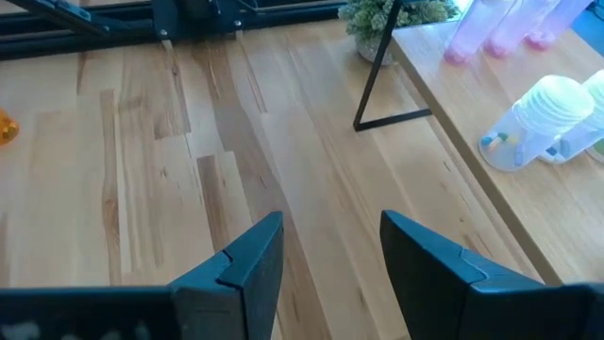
Q: how much to nudge the hand left or right for the orange bottle
Tell me briefly.
A: About 35.2 centimeters left, I think.
